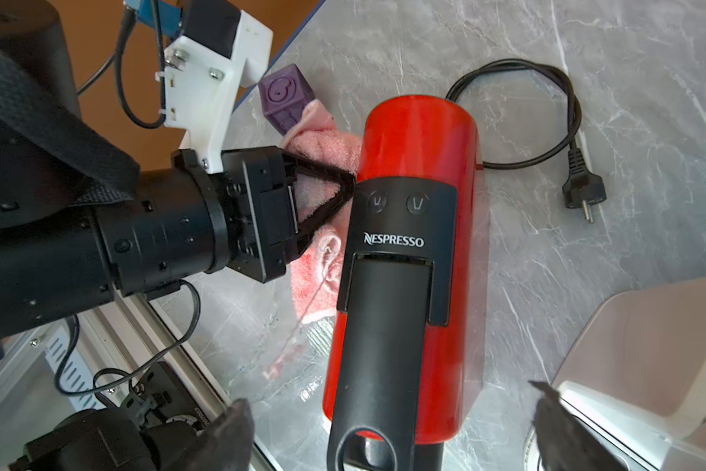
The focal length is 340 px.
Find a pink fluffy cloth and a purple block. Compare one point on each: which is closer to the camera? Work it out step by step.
Pink fluffy cloth: pixel (316, 139), depth: about 23.3 cm
Purple block: pixel (285, 91), depth: about 42.8 cm
Comparison: 23.3 < 42.8
Closer: pink fluffy cloth
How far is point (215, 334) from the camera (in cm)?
41.4
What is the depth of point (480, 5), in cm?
46.8
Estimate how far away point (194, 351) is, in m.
0.414
